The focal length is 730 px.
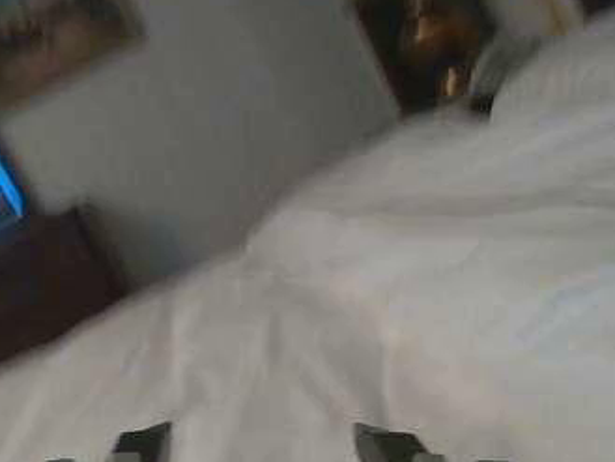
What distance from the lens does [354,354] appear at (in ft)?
2.45

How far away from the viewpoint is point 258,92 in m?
3.47

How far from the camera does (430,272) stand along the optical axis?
646mm

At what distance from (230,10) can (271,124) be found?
0.55 meters

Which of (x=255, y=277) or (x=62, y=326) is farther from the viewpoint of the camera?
(x=62, y=326)

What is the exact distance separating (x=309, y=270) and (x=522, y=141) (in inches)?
14.49

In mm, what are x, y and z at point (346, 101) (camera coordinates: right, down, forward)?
(177, -607, 3561)

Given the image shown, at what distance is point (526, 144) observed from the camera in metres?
0.76

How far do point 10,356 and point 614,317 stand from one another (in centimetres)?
285.9

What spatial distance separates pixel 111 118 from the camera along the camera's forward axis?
3336 mm

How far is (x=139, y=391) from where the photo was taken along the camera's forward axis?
90.2cm

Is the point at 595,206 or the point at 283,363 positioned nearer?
the point at 595,206

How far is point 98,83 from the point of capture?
3.31 m

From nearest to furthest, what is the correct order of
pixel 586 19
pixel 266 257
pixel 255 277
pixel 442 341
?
pixel 442 341 → pixel 255 277 → pixel 266 257 → pixel 586 19

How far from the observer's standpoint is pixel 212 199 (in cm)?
346.5

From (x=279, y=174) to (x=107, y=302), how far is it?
3.471ft

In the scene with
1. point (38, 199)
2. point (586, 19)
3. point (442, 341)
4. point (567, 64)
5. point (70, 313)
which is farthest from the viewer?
point (38, 199)

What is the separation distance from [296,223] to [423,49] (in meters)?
1.31

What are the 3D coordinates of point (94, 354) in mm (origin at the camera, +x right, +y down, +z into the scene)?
(-370, 215, 1232)

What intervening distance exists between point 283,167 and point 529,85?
6.733 ft

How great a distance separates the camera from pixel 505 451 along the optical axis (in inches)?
17.54

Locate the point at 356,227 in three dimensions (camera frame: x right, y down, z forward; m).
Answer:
(0.054, -0.003, 0.862)

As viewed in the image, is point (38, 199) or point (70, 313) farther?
point (38, 199)
